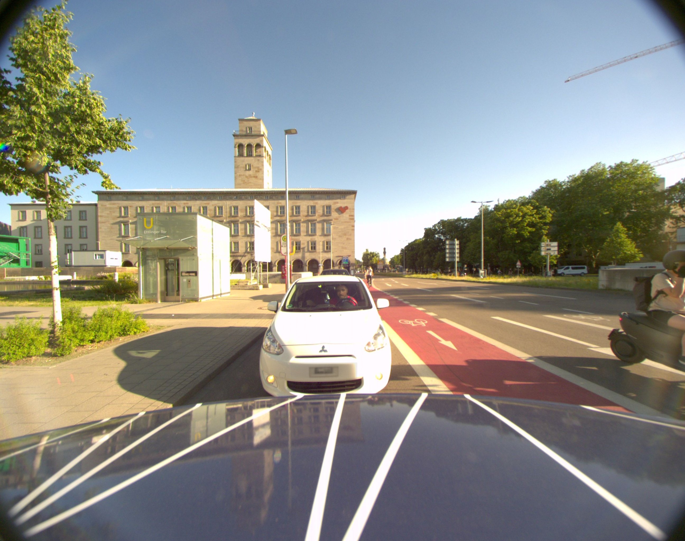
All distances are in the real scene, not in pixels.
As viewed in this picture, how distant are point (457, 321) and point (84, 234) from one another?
279 feet

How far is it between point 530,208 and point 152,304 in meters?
65.4

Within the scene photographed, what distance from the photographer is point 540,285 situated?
15999 millimetres

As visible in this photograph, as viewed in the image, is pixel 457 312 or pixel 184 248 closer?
pixel 457 312

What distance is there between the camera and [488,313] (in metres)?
8.50

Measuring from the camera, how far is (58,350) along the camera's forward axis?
429 centimetres

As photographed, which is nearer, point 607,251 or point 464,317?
point 464,317

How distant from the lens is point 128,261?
58585mm

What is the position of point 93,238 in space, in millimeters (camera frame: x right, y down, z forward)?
(-60810, -8365, 58383)

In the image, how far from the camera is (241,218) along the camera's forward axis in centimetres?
5551

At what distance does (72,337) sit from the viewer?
4628 millimetres

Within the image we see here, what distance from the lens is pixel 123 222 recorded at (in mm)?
54953

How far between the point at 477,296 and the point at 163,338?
13.9m

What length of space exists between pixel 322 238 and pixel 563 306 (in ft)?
162

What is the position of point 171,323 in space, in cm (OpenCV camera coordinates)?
(-529, 154, 737)

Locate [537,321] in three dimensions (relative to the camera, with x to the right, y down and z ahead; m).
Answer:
(5.73, 1.44, 7.11)

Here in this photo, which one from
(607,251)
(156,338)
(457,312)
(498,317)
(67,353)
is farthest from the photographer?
(607,251)

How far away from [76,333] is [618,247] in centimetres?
4177

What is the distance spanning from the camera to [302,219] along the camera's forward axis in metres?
55.6

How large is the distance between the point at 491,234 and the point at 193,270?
63.0 m

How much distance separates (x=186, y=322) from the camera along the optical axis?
7.49 m

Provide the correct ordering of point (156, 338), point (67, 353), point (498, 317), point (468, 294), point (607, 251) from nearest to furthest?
point (67, 353) → point (156, 338) → point (498, 317) → point (468, 294) → point (607, 251)

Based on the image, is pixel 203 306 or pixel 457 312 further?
pixel 203 306
